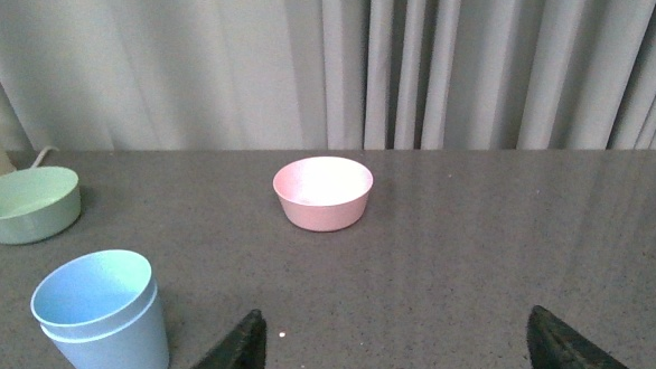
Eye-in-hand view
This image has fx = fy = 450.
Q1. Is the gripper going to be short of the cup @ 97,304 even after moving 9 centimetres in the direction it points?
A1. Yes.

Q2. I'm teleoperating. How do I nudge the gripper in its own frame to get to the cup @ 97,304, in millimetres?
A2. 214 millimetres to the left / 163 millimetres down / 192 millimetres forward.

